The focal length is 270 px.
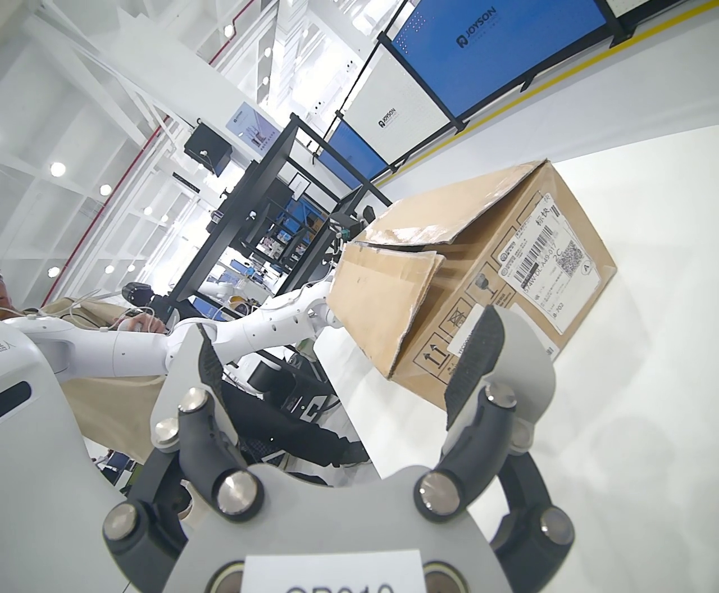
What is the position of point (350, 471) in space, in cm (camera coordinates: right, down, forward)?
(0.6, 64.5, 101.4)

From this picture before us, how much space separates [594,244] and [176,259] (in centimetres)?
594.0

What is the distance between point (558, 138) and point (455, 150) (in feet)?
4.294

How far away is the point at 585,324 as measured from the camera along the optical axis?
282mm

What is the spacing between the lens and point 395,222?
1.337 feet

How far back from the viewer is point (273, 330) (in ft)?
2.017

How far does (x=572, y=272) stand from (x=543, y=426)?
15.9cm

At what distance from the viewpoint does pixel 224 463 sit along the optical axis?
6.5 cm

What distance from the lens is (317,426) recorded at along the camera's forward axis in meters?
1.016

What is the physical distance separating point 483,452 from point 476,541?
0.060 ft

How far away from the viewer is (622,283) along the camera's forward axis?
0.269 m

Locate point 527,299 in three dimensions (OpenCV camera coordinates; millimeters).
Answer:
(172, 1, 255)

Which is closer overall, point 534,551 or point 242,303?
point 534,551

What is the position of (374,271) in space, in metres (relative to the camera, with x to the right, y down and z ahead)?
(0.032, -0.033, 0.354)

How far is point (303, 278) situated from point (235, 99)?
3114 millimetres

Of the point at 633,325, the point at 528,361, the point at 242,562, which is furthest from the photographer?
the point at 633,325

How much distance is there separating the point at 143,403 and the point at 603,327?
1.034 metres

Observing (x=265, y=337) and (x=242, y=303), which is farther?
(x=242, y=303)

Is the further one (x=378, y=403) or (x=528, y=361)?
(x=378, y=403)

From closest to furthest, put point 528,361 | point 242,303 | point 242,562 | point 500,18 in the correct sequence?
point 242,562 → point 528,361 → point 242,303 → point 500,18

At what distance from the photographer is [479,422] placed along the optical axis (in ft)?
0.227

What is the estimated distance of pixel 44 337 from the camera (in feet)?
1.443

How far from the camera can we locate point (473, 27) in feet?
5.988
